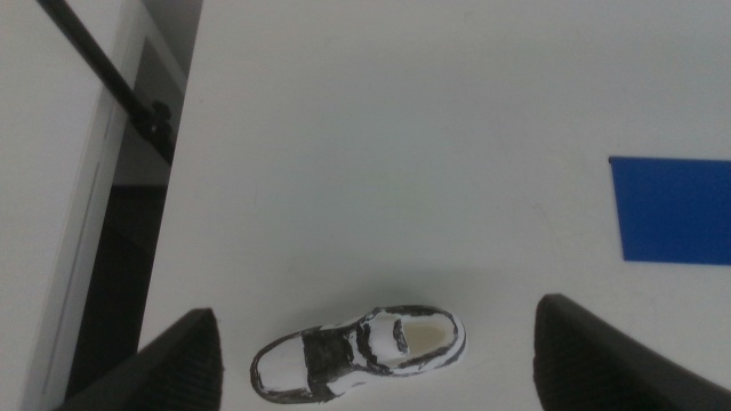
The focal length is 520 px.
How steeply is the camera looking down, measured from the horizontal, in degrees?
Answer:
65 deg
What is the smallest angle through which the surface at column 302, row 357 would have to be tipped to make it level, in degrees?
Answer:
18 deg
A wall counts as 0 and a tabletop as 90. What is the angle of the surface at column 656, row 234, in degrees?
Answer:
89 deg
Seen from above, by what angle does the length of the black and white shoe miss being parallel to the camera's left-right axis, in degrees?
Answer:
13 deg
